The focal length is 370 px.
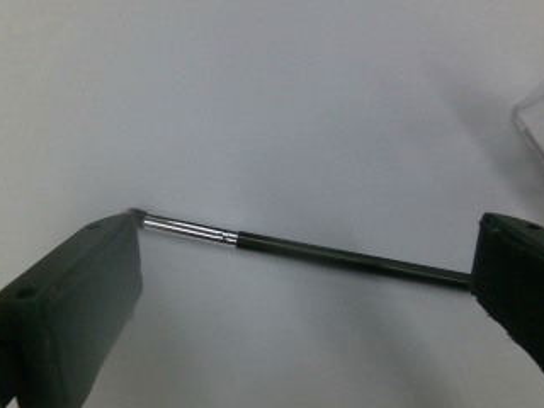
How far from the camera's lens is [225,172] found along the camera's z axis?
16.8 centimetres

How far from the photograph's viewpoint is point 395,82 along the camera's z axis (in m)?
0.178

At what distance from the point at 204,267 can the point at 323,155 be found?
73mm

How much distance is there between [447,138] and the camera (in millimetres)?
170

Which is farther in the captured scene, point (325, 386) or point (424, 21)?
point (424, 21)

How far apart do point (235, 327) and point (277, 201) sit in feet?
0.183

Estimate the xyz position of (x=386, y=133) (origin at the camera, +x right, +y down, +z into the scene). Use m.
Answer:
(0.053, -0.033, 0.171)

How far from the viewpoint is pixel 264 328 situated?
0.489 feet

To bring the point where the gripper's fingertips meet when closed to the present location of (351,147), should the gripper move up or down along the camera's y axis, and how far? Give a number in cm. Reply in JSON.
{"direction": "up", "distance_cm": 3.2}

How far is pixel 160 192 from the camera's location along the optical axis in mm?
166

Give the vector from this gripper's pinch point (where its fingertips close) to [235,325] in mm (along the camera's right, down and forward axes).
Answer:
(-24, 43, 37)

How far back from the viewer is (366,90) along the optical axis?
17.7cm

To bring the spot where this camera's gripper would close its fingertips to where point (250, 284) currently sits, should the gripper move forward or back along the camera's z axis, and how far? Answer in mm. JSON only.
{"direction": "forward", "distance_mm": 41}

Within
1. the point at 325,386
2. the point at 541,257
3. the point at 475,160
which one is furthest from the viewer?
the point at 475,160

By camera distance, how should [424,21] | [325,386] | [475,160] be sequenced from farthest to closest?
1. [424,21]
2. [475,160]
3. [325,386]

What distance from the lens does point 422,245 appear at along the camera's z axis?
0.156 meters

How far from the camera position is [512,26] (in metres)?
0.185

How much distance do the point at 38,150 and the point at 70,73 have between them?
43 mm

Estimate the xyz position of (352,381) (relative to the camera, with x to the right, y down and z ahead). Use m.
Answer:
(0.031, 0.069, 0.143)

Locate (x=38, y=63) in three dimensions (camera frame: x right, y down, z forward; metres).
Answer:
(-0.119, -0.071, 0.186)

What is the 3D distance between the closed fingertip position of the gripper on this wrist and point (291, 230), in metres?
0.047

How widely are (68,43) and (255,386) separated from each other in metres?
0.188

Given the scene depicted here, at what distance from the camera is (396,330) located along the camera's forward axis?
5.80 inches

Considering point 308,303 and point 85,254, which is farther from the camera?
point 308,303

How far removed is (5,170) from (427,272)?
7.58 inches

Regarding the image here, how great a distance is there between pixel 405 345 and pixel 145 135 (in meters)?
0.146

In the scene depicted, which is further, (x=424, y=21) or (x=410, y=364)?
(x=424, y=21)
